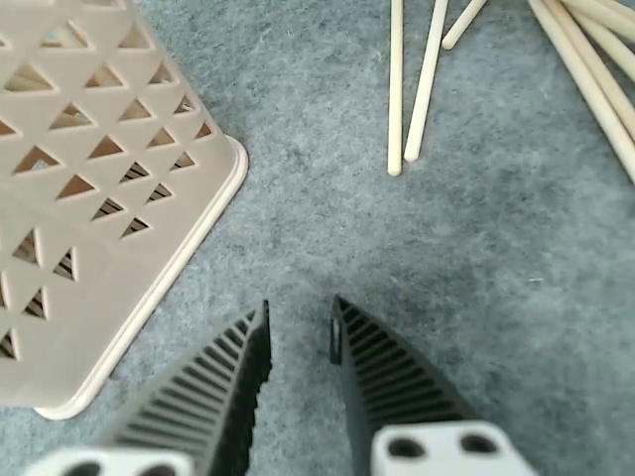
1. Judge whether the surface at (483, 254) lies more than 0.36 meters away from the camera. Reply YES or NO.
NO
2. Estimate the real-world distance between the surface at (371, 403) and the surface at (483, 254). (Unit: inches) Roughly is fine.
3 inches
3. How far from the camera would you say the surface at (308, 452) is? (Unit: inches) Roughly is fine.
6 inches
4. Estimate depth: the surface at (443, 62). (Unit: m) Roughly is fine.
0.19 meters
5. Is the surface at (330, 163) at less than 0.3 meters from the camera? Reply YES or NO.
YES
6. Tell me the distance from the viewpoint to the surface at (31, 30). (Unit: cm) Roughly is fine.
11 centimeters
